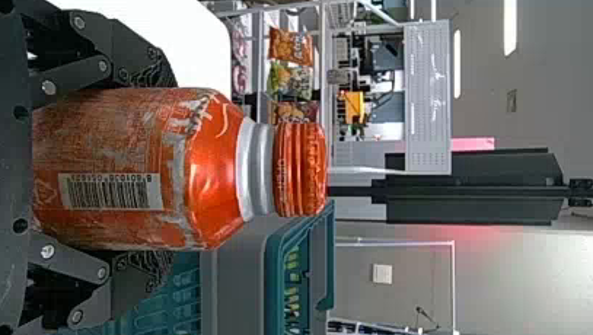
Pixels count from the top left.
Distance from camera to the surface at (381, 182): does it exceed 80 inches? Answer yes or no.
no
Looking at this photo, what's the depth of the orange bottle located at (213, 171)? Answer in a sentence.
The photo places the orange bottle located at (213, 171) at a depth of 4.5 inches.
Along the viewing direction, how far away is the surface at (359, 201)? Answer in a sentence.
In this image, the depth of the surface at (359, 201) is roughly 87.6 inches.
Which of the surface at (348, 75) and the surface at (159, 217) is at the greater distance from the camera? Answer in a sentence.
Ranking the surface at (348, 75) and the surface at (159, 217) by depth, the farther comes out as the surface at (348, 75).
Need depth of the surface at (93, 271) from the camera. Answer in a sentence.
In camera coordinates, the surface at (93, 271) has a depth of 4.7 inches.
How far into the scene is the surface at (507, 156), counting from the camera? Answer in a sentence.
The surface at (507, 156) has a depth from the camera of 55.3 inches.
